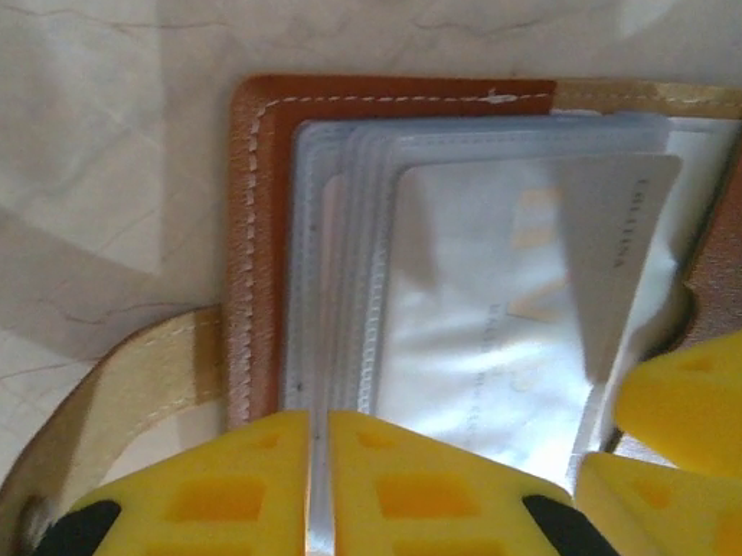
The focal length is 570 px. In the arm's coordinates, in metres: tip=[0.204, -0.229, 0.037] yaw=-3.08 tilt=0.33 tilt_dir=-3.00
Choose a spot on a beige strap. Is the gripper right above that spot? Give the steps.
Beige strap: pixel (160, 370)
Spot straight below the gripper: (295, 389)
Error right in the image: about -0.023 m
Error up in the image: about 0.005 m
Image right, in the arm's axes = (cos(yaw), sin(yaw)) = (cos(-3.08), sin(-3.08)) = (-0.998, -0.062)
Image up, in the arm's axes = (-sin(yaw), cos(yaw)) = (0.062, -0.998)
Move = error right * image right + error up * image up = -0.023 * (-0.998, -0.062) + 0.005 * (0.062, -0.998) = (0.023, -0.004) m
New position = tip + move = (0.204, -0.229) + (0.023, -0.004) = (0.227, -0.233) m
Length of the move = sqrt(0.023^2 + (-0.004)^2) = 0.023 m
Lined up (within 0.02 m)? 0.023 >= 0.02, so no
